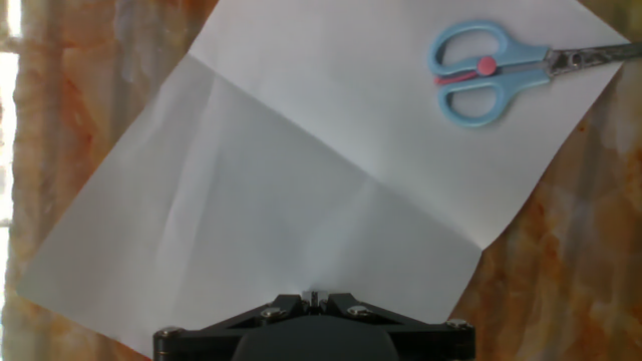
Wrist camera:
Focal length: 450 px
(1) Estimate depth: point (487, 339). In centimetres, please. A rough figure will do. Tell me briefly.
Solution: It's about 28 centimeters away.
(2) Tell me how far into the scene point (202, 156) sits, measured from the camera. In centimetres, please. A rough figure will do. Tell me briefly.
Solution: About 27 centimeters from the camera.
(3) How far from the camera would you say point (485, 325) is? In centimetres, please. A rough figure will do. Tell me briefly.
Solution: Around 28 centimeters.
